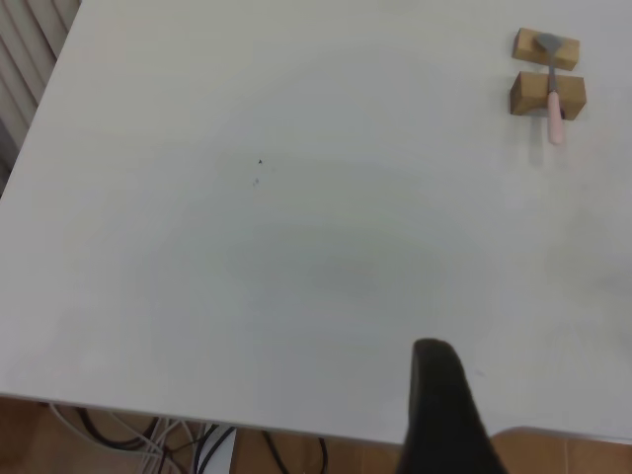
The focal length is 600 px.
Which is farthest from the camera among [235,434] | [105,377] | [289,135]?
[235,434]

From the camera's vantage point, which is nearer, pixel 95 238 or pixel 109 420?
pixel 95 238

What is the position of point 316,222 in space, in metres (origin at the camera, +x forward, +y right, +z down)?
(0.532, -0.005, -0.019)

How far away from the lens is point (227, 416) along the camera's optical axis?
45.6 centimetres

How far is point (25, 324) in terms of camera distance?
480 mm

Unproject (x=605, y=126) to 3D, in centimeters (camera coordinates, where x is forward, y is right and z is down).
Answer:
(59.4, 27.5, -11.4)

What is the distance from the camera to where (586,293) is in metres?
0.51

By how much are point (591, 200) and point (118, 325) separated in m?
0.42

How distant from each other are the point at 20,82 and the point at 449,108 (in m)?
0.50

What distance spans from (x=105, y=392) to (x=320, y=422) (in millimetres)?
164

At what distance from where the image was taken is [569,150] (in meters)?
0.58

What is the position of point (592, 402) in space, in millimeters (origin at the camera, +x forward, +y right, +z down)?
(473, 208, 123)

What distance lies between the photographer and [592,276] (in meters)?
0.52

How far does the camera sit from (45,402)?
457 mm

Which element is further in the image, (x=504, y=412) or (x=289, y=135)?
(x=289, y=135)

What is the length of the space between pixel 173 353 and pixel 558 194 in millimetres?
366

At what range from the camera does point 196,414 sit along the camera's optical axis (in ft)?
1.50

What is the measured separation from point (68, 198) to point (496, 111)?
1.336 ft

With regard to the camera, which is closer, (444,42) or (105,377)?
(105,377)

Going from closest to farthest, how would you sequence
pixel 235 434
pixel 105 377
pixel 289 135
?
1. pixel 105 377
2. pixel 289 135
3. pixel 235 434

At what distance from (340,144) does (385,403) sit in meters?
0.24

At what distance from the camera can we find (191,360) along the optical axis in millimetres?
472

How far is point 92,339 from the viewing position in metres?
0.48
